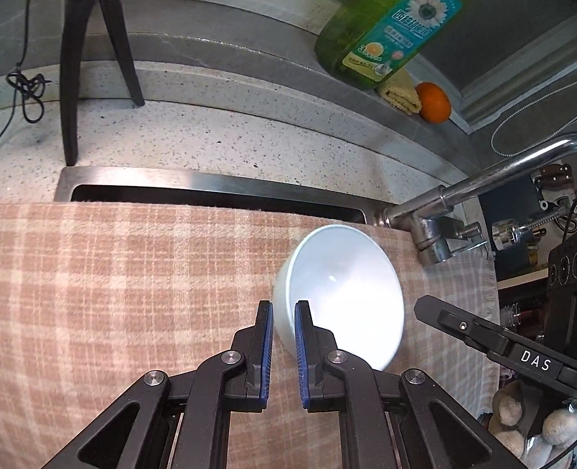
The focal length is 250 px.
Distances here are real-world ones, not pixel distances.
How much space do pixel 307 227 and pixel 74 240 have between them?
199 mm

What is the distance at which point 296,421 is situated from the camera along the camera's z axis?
0.168 meters

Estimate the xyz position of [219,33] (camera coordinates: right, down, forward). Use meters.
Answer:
(-0.072, -0.215, 0.197)

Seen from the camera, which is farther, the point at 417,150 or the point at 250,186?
the point at 417,150

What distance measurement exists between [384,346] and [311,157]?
0.237 meters

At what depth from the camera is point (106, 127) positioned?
197mm

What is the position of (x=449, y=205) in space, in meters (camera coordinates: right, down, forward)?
(0.191, -0.035, 0.254)

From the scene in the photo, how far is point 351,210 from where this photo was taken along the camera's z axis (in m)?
0.314

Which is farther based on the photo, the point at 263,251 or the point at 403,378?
the point at 263,251

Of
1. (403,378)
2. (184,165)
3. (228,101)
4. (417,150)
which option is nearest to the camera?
(403,378)

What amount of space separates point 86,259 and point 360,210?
305 mm

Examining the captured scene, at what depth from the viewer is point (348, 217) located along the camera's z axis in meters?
0.307

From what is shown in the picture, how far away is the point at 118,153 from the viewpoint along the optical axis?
19.9 cm

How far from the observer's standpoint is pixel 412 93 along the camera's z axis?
0.951ft

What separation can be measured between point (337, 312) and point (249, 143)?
0.667 ft

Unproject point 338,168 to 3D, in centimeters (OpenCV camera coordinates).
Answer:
(6.7, -9.0, 33.0)

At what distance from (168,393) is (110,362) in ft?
0.364

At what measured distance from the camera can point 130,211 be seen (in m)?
0.162

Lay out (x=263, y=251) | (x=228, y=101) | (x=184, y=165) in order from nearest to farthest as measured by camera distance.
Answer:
(x=263, y=251) → (x=184, y=165) → (x=228, y=101)

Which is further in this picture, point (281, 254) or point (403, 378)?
point (281, 254)

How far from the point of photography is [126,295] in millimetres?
145

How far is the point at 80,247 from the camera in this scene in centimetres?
13.6
